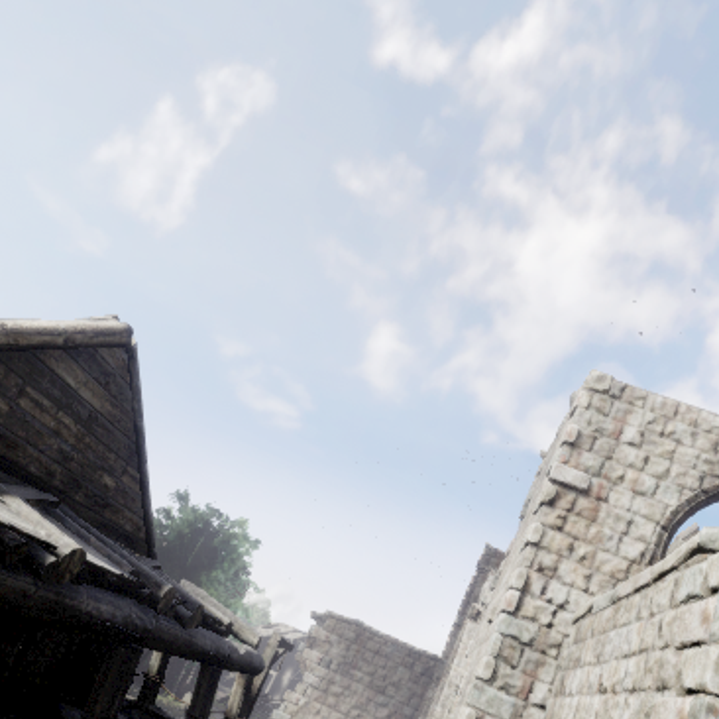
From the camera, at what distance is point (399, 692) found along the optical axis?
22011mm

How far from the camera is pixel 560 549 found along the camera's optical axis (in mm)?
10570

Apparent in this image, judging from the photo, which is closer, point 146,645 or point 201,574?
point 146,645

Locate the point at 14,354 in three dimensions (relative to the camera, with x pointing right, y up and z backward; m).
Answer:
(-4.65, -0.03, -8.72)

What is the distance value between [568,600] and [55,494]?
8.65 meters

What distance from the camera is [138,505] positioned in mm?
12086

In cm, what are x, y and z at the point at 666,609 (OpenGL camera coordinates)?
(311, -256, -595)

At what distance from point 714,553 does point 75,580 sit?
266 inches

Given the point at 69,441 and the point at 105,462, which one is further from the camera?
the point at 105,462

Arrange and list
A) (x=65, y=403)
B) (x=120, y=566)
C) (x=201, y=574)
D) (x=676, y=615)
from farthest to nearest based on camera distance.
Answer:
(x=201, y=574) → (x=65, y=403) → (x=120, y=566) → (x=676, y=615)

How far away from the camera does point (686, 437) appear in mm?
11463

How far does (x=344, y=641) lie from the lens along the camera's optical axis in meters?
23.2

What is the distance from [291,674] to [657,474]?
73.6 m

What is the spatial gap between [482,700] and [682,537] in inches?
361

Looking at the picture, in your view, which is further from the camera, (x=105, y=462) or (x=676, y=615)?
(x=105, y=462)

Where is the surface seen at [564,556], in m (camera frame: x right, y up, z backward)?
(3.60, -3.52, -10.49)

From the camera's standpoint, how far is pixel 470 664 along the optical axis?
12813 mm

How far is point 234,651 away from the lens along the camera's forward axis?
12.3 m

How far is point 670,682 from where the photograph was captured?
5083 millimetres

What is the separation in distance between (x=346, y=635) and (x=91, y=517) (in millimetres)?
15445

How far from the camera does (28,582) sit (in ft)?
20.3

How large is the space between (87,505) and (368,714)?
1620 centimetres

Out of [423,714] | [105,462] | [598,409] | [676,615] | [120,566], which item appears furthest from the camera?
[423,714]
